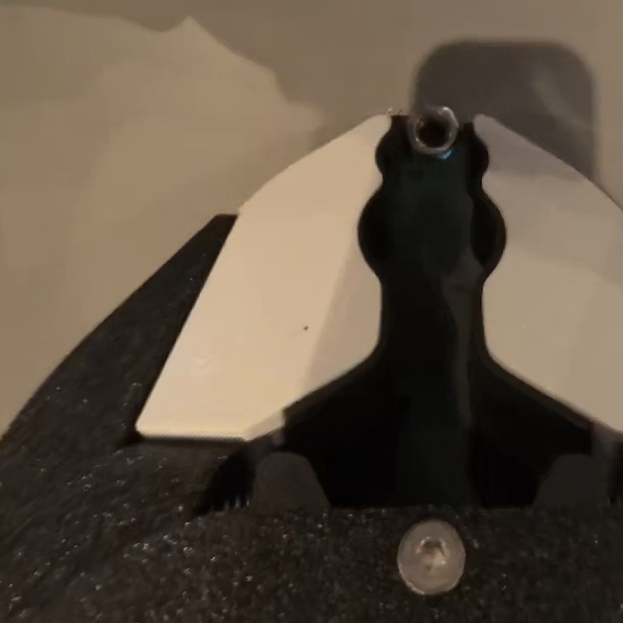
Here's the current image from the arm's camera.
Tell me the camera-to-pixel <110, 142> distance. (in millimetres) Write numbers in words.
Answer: One hundred fifty-one millimetres
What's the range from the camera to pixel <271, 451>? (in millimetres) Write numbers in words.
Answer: Seventy millimetres
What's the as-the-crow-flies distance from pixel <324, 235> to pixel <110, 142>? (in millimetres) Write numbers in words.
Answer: Eighty-six millimetres
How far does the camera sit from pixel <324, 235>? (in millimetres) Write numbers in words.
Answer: Ninety-one millimetres
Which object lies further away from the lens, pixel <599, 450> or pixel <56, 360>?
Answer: Pixel <56, 360>
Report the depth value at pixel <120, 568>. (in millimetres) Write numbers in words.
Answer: Fifty-nine millimetres
